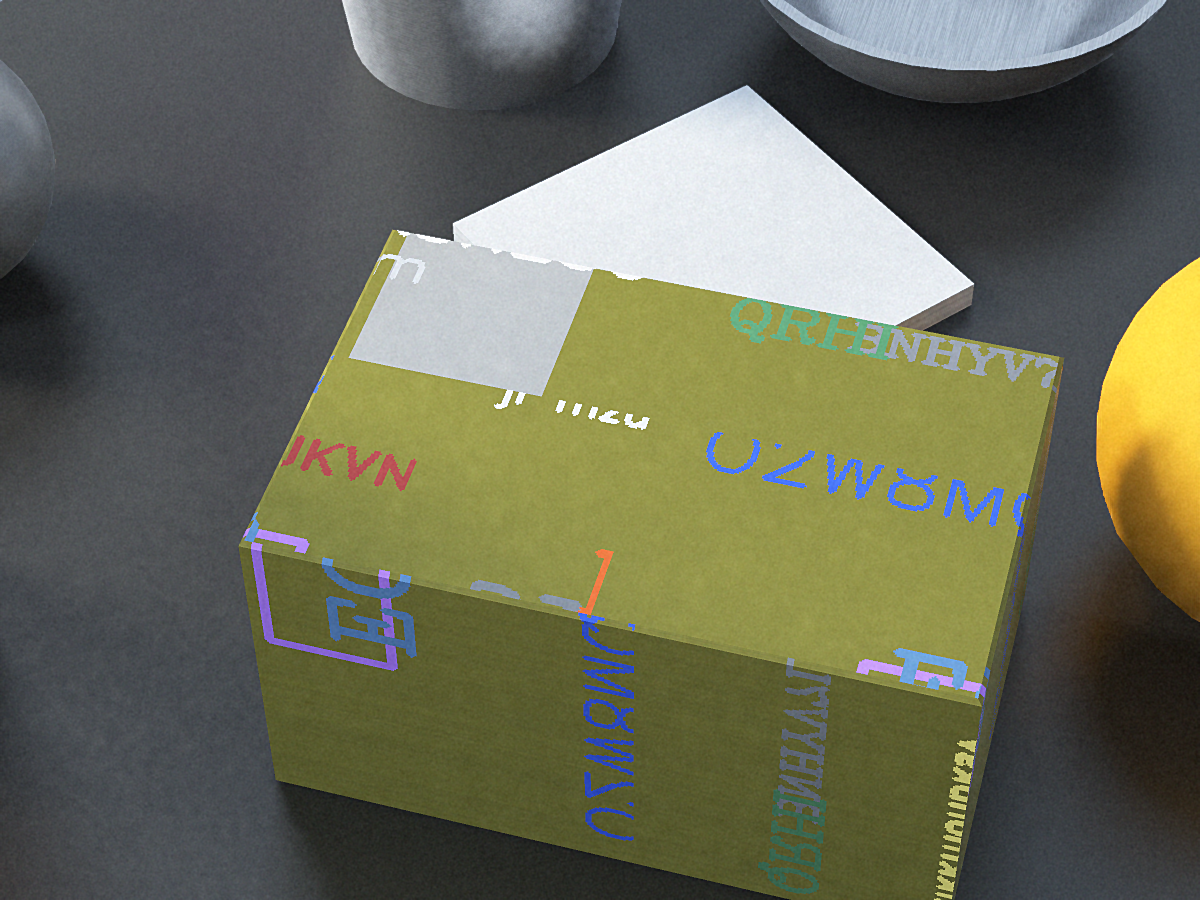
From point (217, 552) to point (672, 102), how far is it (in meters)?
0.16

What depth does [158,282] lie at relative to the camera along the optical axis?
22.93 inches

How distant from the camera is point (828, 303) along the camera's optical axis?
0.57 metres

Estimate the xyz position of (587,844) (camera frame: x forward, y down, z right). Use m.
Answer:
(0.482, 0.069, -0.002)

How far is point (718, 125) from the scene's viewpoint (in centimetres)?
60.6

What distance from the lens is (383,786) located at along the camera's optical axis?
0.49 metres

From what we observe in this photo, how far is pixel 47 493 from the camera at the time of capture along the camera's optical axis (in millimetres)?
542

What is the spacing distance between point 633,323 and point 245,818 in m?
0.11

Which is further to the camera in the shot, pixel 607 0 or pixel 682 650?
pixel 607 0

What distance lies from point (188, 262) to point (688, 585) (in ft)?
0.62

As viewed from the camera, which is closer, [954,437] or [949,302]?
[954,437]

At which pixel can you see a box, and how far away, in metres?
(651,571), 0.442 metres

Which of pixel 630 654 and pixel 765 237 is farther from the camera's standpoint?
pixel 765 237

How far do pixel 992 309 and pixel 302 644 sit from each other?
18.4 cm

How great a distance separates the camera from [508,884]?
48.0 cm

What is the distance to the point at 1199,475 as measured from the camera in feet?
1.55

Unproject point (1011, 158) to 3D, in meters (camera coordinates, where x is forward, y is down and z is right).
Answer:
(0.607, -0.064, 0.090)

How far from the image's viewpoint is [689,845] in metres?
0.47
